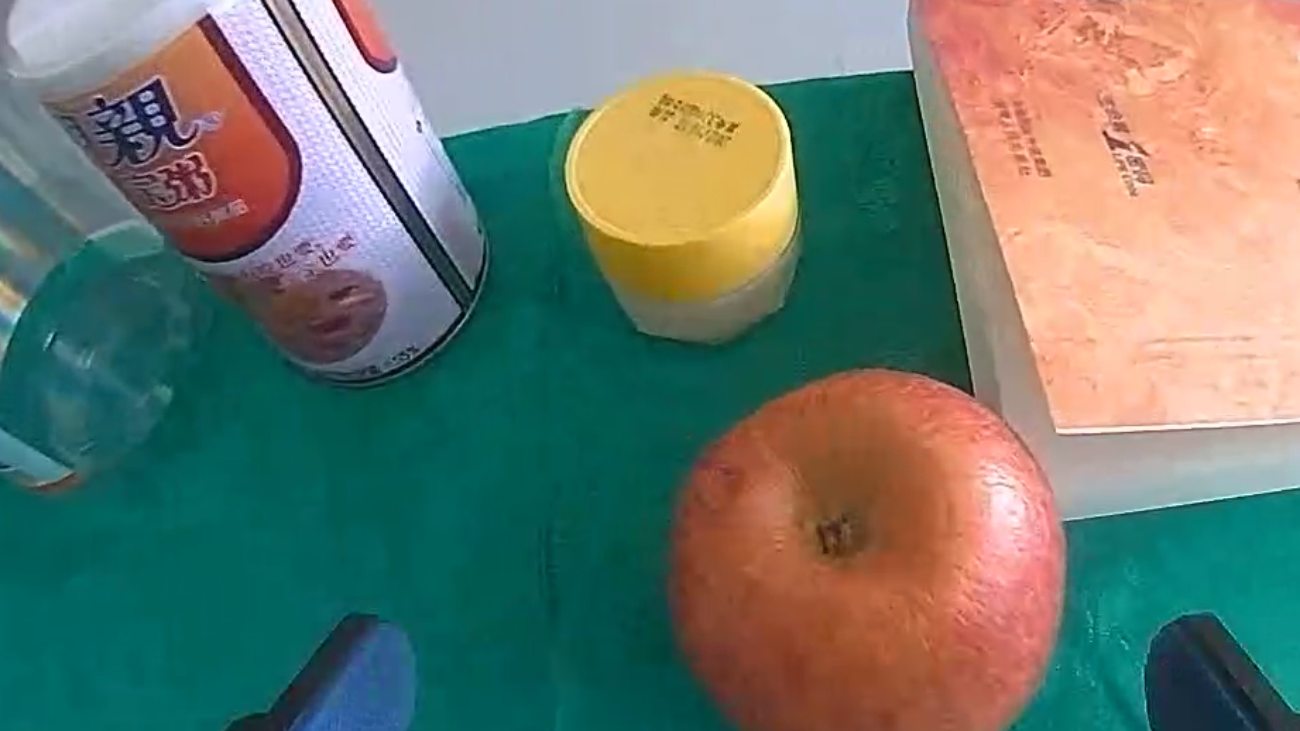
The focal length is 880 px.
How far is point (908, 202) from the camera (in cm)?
21.5
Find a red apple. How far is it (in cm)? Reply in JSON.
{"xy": [868, 556], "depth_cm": 12.3}
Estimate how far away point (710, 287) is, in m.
0.175
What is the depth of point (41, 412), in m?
0.173
